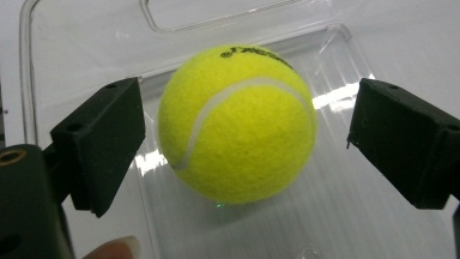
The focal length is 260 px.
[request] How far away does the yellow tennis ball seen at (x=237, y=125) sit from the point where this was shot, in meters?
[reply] 0.083 m
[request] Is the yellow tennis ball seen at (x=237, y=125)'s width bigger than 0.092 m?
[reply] no
